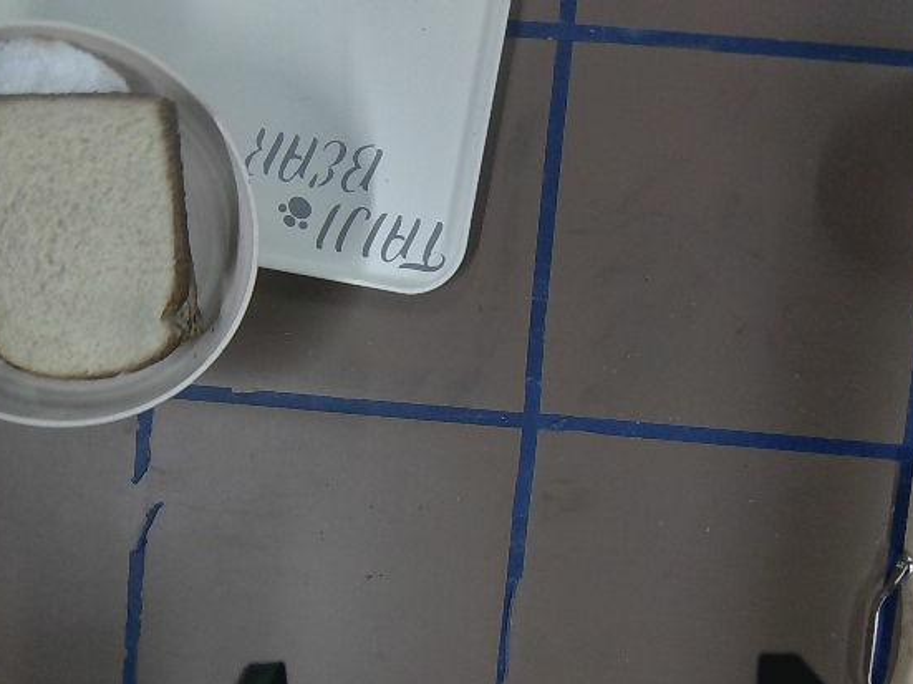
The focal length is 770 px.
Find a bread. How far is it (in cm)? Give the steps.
Pixel: (65, 181)
Opposite edges: (48, 94), (80, 376)
Size in the image = √((80 - 48)² + (376 - 94)²) = 284 px
True size ≈ 14.1 cm
Depth = focal length · true size / size in the image = 770 · 14.1 / 284 = 38.2 cm
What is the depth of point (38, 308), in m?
0.396
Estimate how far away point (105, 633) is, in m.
0.505
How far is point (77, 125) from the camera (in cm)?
37.9
